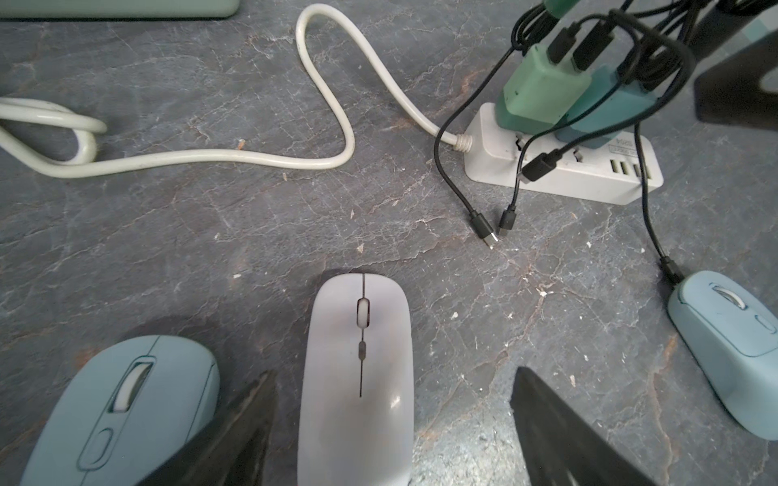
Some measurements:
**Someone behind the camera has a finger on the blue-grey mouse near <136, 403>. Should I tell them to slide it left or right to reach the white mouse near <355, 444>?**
right

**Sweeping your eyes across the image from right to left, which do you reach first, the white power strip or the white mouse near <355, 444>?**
the white power strip

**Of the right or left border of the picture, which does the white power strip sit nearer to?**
right

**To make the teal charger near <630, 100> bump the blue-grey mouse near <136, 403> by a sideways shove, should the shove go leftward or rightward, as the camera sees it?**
leftward

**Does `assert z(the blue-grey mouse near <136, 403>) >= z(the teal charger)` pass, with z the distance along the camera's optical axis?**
no

